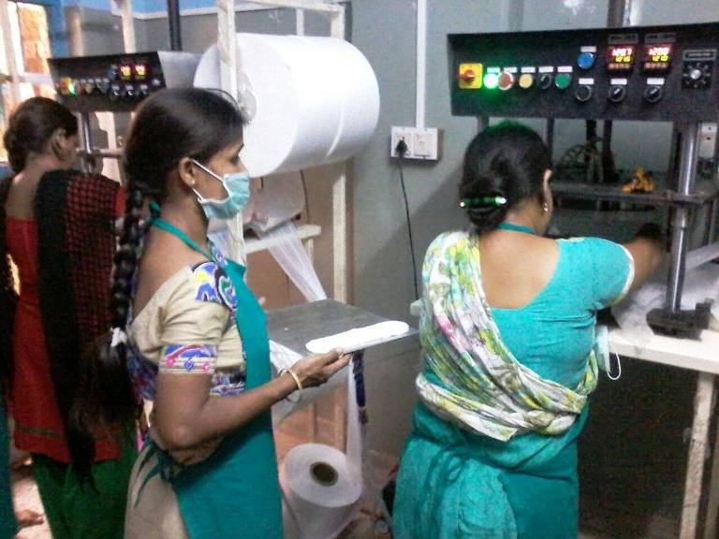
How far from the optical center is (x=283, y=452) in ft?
8.34

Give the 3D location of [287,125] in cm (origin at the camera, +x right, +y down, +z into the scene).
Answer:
(-17, -34, 165)

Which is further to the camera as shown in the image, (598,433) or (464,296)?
(598,433)

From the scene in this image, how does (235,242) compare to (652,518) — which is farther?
(652,518)

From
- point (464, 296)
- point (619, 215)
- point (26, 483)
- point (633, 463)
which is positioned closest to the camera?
point (464, 296)

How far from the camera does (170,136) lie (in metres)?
1.05

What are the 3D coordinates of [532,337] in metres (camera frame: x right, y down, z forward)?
(0.30, 0.12, 1.21)

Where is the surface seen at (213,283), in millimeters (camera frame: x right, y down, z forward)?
(-217, 20, 1034)

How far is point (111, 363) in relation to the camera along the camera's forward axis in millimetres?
1189

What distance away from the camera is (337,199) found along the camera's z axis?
217 cm

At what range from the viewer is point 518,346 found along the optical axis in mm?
1217

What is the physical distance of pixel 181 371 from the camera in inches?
39.0

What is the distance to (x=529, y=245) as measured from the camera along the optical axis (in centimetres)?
121

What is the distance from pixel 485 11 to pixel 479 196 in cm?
92

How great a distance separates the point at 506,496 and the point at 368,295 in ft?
3.82

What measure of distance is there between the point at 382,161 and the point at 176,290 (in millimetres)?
1320

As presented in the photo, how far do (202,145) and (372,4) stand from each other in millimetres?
1245

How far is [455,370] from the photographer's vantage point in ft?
4.24

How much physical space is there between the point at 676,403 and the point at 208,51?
5.17 feet

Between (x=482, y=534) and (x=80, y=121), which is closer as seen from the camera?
(x=482, y=534)

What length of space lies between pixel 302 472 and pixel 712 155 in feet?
4.65

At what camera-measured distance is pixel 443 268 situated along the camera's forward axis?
50.9 inches

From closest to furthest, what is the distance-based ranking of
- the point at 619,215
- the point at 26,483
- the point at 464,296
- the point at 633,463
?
the point at 464,296
the point at 619,215
the point at 633,463
the point at 26,483
